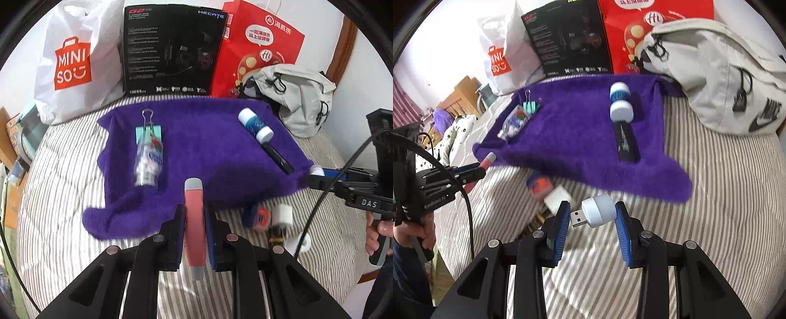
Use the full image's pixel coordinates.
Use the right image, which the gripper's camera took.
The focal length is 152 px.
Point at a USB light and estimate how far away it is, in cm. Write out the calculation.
Position in the image: (597, 213)
Opposite edges: (588, 198), (597, 227)
Size in the image = √((597 − 588)² + (227 − 198)²) = 30 px
True size ≈ 2.2 cm
Distance from the camera = focal length × true size ÷ size in the image = 152 × 2.2 ÷ 30 = 11.1 cm
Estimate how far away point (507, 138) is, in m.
0.262
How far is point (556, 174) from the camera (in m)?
0.209
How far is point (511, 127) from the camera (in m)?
0.265
